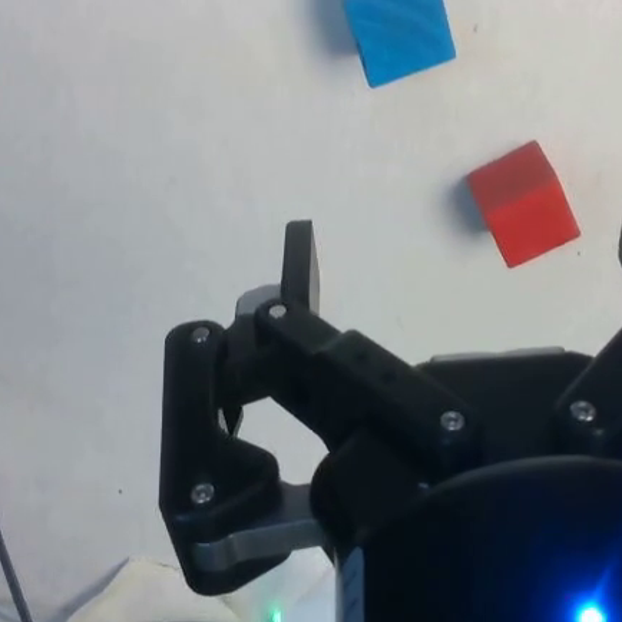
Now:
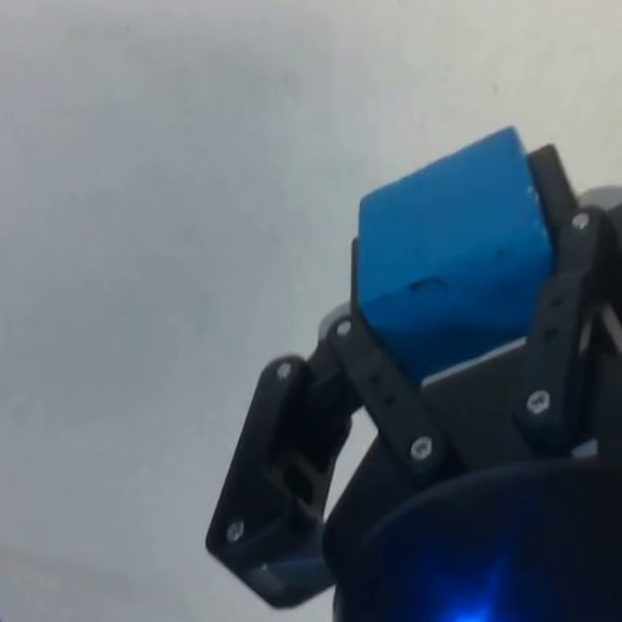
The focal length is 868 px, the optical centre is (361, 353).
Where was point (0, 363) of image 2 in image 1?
[52, 129]
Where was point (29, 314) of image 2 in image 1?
[97, 80]
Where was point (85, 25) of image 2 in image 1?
out of view
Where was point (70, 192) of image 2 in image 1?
out of view
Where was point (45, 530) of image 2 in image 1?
[39, 325]
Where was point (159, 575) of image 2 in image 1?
[139, 389]
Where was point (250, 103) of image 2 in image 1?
out of view
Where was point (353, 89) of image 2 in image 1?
out of view
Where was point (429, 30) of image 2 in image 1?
out of view
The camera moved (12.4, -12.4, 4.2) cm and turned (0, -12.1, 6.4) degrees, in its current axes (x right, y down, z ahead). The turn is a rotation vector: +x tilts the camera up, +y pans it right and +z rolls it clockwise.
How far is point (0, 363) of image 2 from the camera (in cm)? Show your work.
Match in image 1: (52, 129)
Lens distortion: small
With the camera's turn undone = (52, 129) rotated by (0, 12.1, -6.4) degrees = (225, 165)
Shift in x = 225 - 0 = 225 px
Pixels from centre = 225 - 361 = -136 px
Depth = (focal length * move right - pixels from centre * move ahead) / shift = (868 * 12.4 - (-136) * 4.2) / 225 = (10763.2 - (-571.2)) / 225 = 11334.4 / 225 = 50.4 cm
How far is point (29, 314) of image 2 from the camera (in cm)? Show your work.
Match in image 1: (97, 80)
Lens distortion: small
With the camera's turn undone = (97, 80) rotated by (0, 12.1, -6.4) degrees = (260, 112)
Shift in x = 260 - 29 = 231 px
Pixels from centre = 260 - 361 = -101 px
Depth = (focal length * move right - pixels from centre * move ahead) / shift = (868 * 12.4 - (-101) * 4.2) / 231 = (10763.2 - (-424.2)) / 231 = 11187.4 / 231 = 48.4 cm
